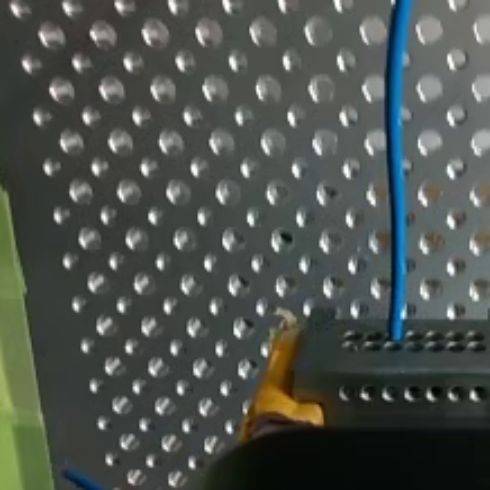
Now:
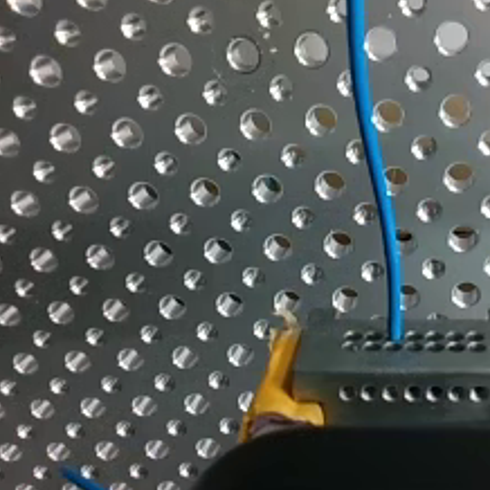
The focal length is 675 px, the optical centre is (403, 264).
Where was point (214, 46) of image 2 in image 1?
[361, 233]
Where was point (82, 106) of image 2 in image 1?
[255, 265]
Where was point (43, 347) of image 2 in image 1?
[189, 433]
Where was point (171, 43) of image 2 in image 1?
[330, 230]
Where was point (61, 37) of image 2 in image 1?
[249, 218]
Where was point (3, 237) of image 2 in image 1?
[175, 350]
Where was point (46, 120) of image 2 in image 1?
[226, 272]
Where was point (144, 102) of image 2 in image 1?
[303, 266]
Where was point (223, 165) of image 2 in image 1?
[353, 312]
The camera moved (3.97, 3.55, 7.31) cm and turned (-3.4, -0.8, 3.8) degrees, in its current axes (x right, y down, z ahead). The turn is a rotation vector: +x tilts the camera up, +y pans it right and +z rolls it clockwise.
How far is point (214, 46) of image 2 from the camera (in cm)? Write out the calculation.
Same point in image 1: (361, 233)
Lens distortion: small
With the camera's turn undone = (361, 233) rotated by (3.4, 0.8, -3.8) degrees = (367, 195)
Shift in x = 367 - 214 = 153 px
Pixels from centre = 367 - 403 = -36 px
Depth = (focal length * move right - pixels from centre * move ahead) / shift = (675 * 3.97 - (-36) * 7.31) / 153 = (2679.75 - (-263.16)) / 153 = 2942.91 / 153 = 19.2 cm
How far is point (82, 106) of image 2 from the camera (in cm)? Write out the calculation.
Same point in image 1: (255, 265)
Lens distortion: small
With the camera's turn undone = (255, 265) rotated by (3.4, 0.8, -3.8) degrees = (264, 234)
Shift in x = 264 - 82 = 182 px
Pixels from centre = 264 - 403 = -139 px
Depth = (focal length * move right - pixels from centre * move ahead) / shift = (675 * 3.97 - (-139) * 7.31) / 182 = (2679.75 - (-1016.09)) / 182 = 3695.84 / 182 = 20.3 cm
